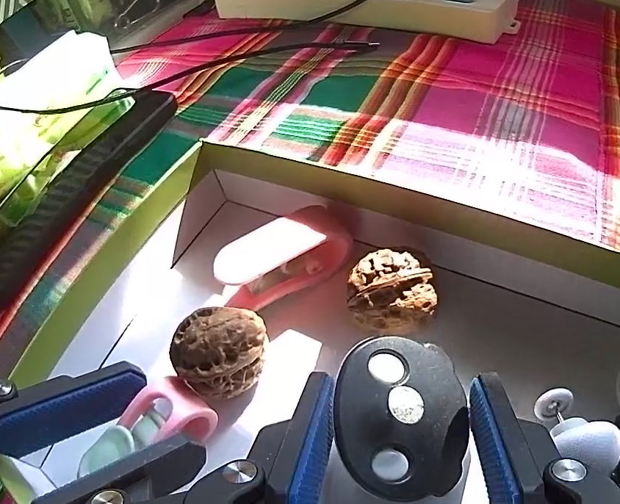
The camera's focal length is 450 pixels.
<question>Distance from camera: which is greater, pixel (169, 419) or pixel (297, 258)? Reply in plain English.</question>
<answer>Out of pixel (169, 419) and pixel (297, 258), the one further from the camera is pixel (297, 258).</answer>
<question>What depth does the camera see pixel (48, 54) at? Reply in plain English.</question>
<answer>Seen from the camera, pixel (48, 54) lies at a depth of 11 inches.</answer>
<question>Which has the larger depth value, pixel (488, 245) or pixel (358, 145)? Reply in plain English.</question>
<answer>Depth comparison of pixel (488, 245) and pixel (358, 145): the farther is pixel (358, 145).</answer>
